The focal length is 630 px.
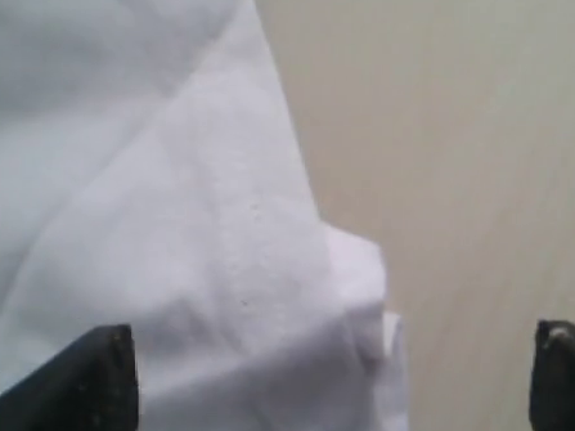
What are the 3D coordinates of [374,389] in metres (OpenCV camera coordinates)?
(0.021, 0.042, 0.154)

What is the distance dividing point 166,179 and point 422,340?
0.074m

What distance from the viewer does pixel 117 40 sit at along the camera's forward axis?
15.2 cm

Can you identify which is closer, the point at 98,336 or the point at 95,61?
the point at 98,336

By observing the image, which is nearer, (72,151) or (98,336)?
(98,336)

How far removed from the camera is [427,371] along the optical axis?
0.516ft

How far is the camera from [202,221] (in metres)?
0.152

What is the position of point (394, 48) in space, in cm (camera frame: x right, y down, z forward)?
(2.5, -4.0, 14.9)

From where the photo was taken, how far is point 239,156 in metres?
0.153

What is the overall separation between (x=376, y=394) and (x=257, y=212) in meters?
0.053

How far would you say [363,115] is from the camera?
0.498ft

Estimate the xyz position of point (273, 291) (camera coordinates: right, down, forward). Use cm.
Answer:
(-0.3, 1.8, 14.9)

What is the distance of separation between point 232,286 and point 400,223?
43mm

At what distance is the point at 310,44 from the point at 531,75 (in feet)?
0.174

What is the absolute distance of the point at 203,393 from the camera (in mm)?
149

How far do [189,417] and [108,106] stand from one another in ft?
0.249

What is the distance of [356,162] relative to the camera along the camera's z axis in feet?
0.502

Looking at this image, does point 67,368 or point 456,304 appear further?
point 456,304

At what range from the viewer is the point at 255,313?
5.85 inches

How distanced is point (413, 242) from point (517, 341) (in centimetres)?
3.6

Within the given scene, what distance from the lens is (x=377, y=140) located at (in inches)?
5.99
